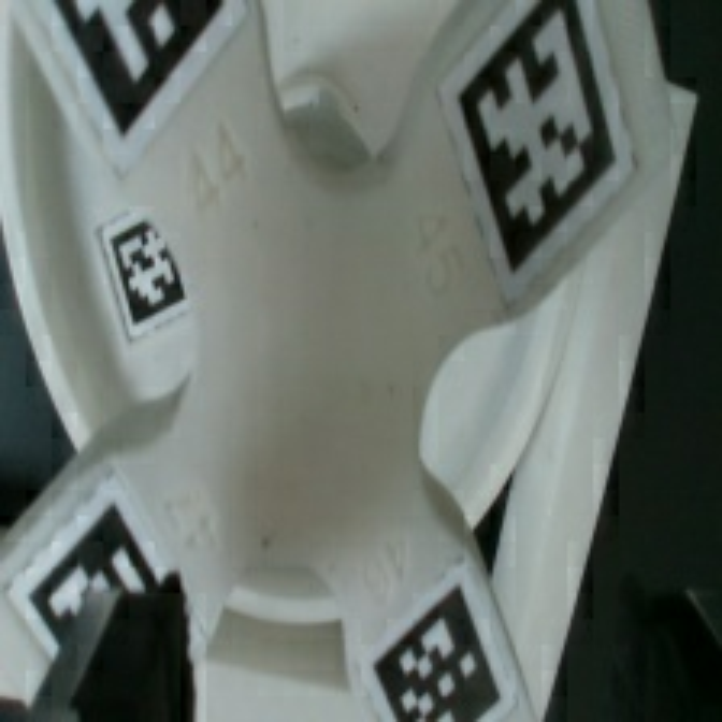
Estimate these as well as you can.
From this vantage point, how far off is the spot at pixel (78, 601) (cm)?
Approximately 9.4 centimetres.
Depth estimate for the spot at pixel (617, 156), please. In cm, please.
8.5 centimetres, roughly.
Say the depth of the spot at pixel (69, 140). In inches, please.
Close to 6.9 inches.
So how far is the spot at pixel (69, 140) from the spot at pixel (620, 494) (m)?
That's roughly 0.238 metres.
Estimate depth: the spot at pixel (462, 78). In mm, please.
80 millimetres, roughly.
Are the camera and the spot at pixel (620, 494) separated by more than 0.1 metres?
yes
